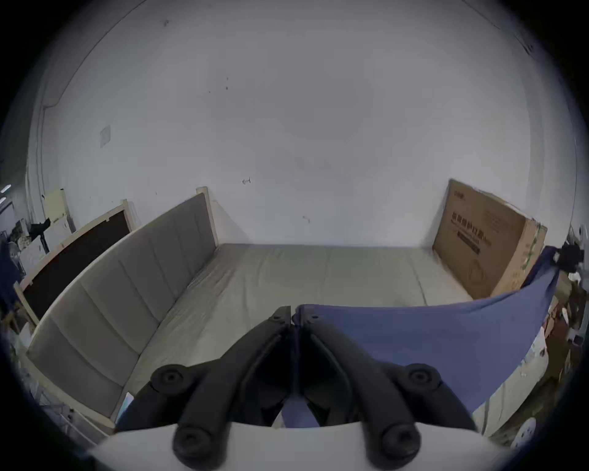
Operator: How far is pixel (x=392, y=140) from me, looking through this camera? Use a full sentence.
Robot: In camera coordinates, pixel (x=392, y=140) has a depth of 73.7 cm.
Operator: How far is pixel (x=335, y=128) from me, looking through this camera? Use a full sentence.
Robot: In camera coordinates, pixel (x=335, y=128) has a depth of 74.5 cm.
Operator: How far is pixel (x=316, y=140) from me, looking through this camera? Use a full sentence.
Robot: In camera coordinates, pixel (x=316, y=140) has a depth of 78.2 cm.
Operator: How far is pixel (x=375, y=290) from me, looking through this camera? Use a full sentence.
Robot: In camera coordinates, pixel (x=375, y=290) has a depth of 70.1 cm.
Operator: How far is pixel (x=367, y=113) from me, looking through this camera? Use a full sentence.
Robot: In camera coordinates, pixel (x=367, y=113) has a depth of 68.8 cm.
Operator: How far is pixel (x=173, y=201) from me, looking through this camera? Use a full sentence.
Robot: In camera coordinates, pixel (x=173, y=201) has a depth of 97.3 cm.
